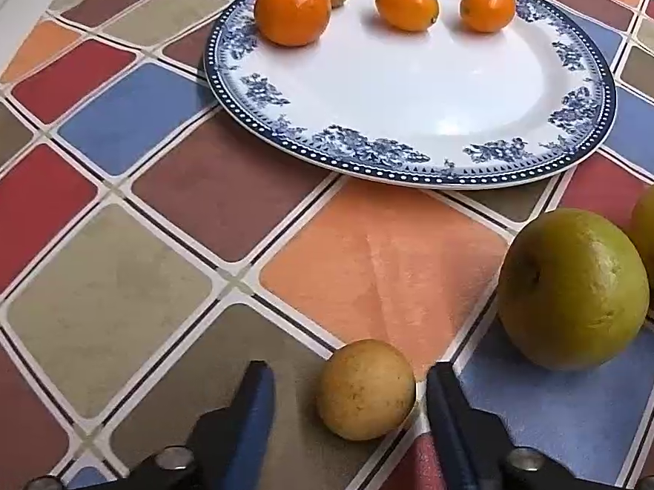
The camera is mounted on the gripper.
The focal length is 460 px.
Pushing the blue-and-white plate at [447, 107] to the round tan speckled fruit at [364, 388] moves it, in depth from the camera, closer
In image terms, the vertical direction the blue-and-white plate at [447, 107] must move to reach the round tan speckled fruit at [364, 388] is down.
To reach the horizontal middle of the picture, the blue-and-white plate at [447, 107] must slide left.
